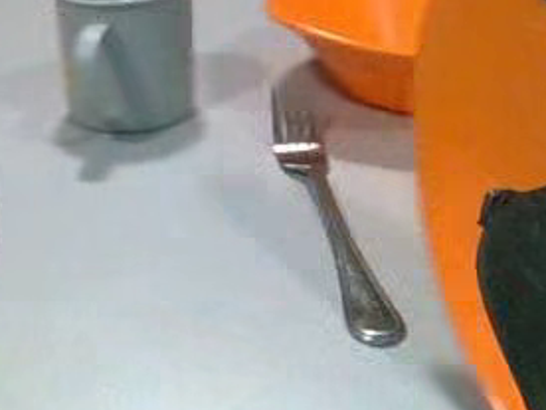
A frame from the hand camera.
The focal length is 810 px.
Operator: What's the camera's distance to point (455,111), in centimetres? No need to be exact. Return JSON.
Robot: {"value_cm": 27}
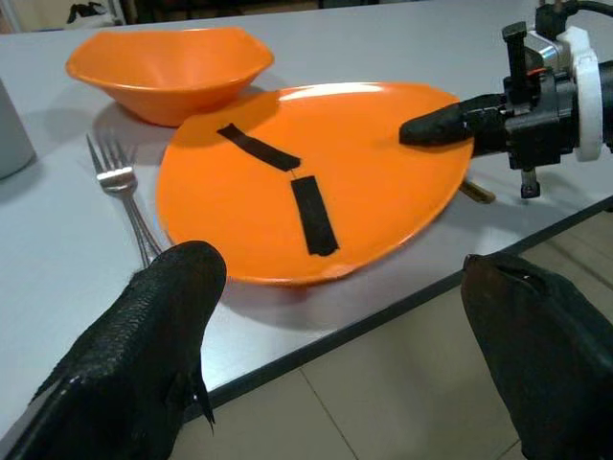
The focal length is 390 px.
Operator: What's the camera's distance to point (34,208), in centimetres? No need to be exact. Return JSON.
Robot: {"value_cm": 27}
